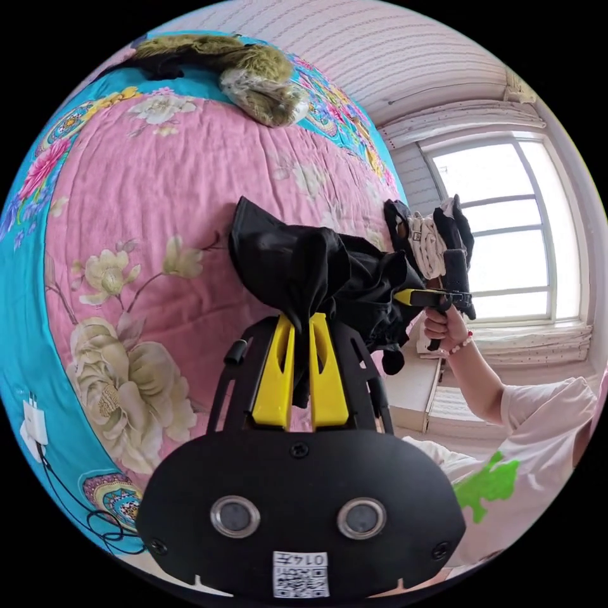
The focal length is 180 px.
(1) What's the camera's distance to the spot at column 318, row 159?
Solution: approximately 14.2 in
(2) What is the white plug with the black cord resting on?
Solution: The blue edge of the bedding
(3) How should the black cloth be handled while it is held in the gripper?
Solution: Grip it firmly but gently, and lift it slowly so the fabric doesn't snag or get pulled out of shape.
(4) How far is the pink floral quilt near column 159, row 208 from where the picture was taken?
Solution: approximately 5.6 in
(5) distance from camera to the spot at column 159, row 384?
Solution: approximately 5.6 in
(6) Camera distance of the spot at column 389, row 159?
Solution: approximately 37.8 in
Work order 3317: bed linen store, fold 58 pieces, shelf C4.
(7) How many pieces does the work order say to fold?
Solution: 58 pieces
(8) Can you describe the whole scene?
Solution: A gripper with yellow fingers holds a piece of black fabric over a bed with pink floral bedding edged in blue. A person in a light shirt with a green print holds another yellow and black tool on the right, near a bright window. A greenish-brown furry item lies at the far side of the bed.
